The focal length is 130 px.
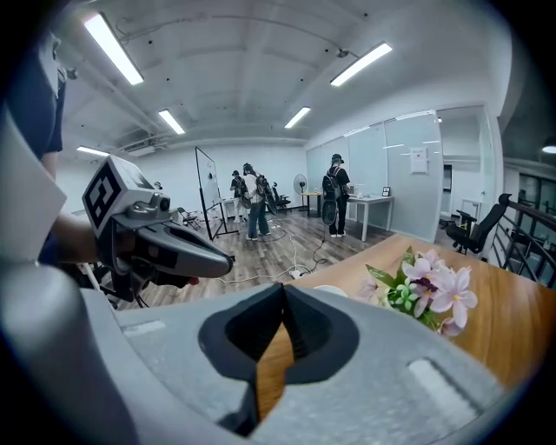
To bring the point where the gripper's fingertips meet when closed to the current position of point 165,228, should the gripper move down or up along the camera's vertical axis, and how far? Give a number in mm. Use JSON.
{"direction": "up", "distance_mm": 42}

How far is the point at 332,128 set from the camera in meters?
3.44

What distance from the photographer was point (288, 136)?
4568 millimetres

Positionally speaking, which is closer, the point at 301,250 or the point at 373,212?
the point at 301,250

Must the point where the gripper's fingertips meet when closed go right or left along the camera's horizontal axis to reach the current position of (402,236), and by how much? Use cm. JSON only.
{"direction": "right", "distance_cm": 67.2}

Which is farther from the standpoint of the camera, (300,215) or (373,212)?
(300,215)

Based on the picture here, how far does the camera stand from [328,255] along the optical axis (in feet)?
6.24

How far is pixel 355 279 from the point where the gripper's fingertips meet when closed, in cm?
38.4

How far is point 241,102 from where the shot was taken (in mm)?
3074

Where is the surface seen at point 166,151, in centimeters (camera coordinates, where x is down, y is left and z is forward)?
(-239.5, 405.7, 346.2)

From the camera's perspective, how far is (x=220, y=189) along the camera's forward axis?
429.8cm

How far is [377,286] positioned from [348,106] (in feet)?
14.21

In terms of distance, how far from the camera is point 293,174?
5061 millimetres

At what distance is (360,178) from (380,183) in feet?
1.79

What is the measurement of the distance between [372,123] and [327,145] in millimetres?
1643

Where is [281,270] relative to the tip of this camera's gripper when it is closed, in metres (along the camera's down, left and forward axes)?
(0.622, -0.006, 1.553)

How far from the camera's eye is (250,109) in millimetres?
3494

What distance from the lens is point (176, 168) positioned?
3689 mm

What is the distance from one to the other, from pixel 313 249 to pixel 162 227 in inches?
84.75

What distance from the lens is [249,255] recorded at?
6.955 feet

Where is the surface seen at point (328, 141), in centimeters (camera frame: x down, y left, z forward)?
(-248.5, -151.4, 369.1)

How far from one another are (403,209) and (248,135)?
4.98 m

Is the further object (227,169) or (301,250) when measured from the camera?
(227,169)

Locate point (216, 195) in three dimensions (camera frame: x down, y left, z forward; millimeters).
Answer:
(-471, 1297, 2472)

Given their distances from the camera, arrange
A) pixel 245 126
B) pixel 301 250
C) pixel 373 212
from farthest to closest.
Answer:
pixel 245 126 → pixel 373 212 → pixel 301 250

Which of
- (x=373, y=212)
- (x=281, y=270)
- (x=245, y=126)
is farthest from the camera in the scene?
(x=245, y=126)

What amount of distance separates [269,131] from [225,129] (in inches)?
62.25
